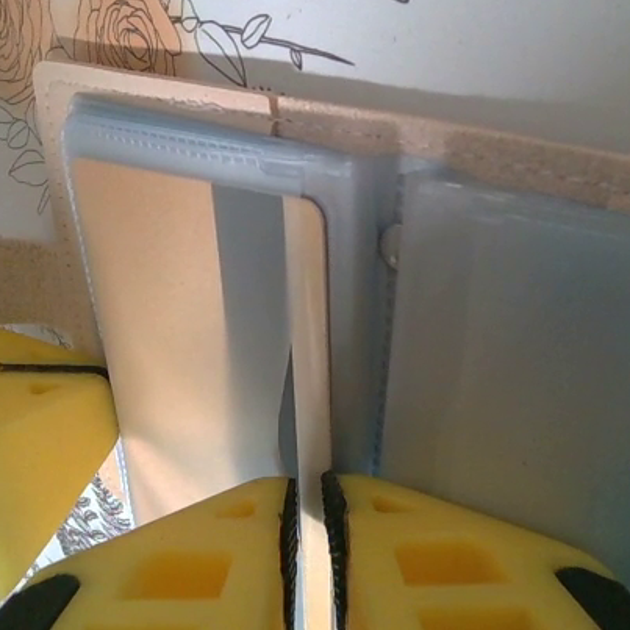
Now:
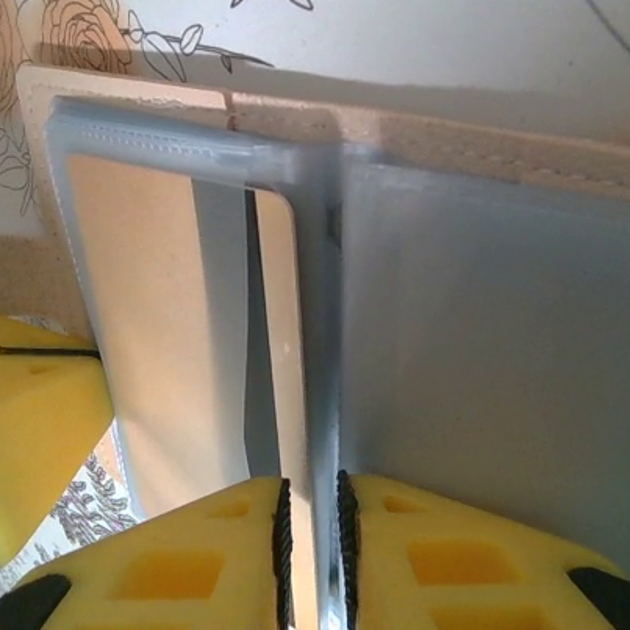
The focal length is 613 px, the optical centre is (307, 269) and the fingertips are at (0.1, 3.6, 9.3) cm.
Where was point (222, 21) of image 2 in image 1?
[295, 11]
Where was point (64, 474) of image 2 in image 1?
[65, 502]
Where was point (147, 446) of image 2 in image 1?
[155, 464]
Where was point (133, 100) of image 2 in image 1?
[165, 101]
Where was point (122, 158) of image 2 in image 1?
[147, 164]
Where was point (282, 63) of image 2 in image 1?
[362, 60]
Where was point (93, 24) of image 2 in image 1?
[138, 9]
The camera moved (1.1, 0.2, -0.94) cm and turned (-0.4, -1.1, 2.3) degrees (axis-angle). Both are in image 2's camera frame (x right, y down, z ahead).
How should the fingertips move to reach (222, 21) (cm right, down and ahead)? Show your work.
In image 1: (295, 11)
Lens distortion: small
Corrected for the turn = (295, 11) rotated by (0.4, 1.1, -2.3) degrees = (296, 6)
Parallax in x = 296 − 222 = 74 px
Pixels from centre = 296 − 307 = -11 px
Depth = (focal length × move right − pixels from centre × move ahead) ÷ parallax = (613 × 1.1 − (-11) × (-0.94)) ÷ 74 = (674.3 − 10.34) ÷ 74 = 663.96 ÷ 74 = 9.0 cm
Right of the camera = (x − centre x) × depth ÷ focal length = (222 − 307) × 9.0 ÷ 613 = -1.2 cm
Down from the camera = (y − centre y) × depth ÷ focal length = (21 − 269) × 9.0 ÷ 613 = -3.6 cm
Offset = (right, down, depth) − fingertips = (-1.2, -3.6, 9.0) − (0.1, 3.6, 9.3) = (-1.3, -7.2, -0.3) cm
Between the fingers? no
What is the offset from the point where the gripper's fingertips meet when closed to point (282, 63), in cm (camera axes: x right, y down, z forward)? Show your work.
In image 1: (362, 60)
Lens distortion: small
Corrected for the turn = (362, 60) rotated by (0.4, 1.1, -2.3) degrees = (365, 53)
Parallax in x = 365 − 282 = 83 px
Pixels from centre = 365 − 307 = 58 px
Depth = (focal length × move right − pixels from centre × move ahead) ÷ parallax = (613 × 1.1 − 58 × (-0.94)) ÷ 83 = (674.3 − (-54.52)) ÷ 83 = 728.82 ÷ 83 = 8.8 cm
Right of the camera = (x − centre x) × depth ÷ focal length = (282 − 307) × 8.8 ÷ 613 = -0.4 cm
Down from the camera = (y − centre y) × depth ÷ focal length = (63 − 269) × 8.8 ÷ 613 = -3.0 cm
Offset = (right, down, depth) − fingertips = (-0.4, -3.0, 8.8) − (0.1, 3.6, 9.3) = (-0.5, -6.6, -0.5) cm
Between the fingers? no
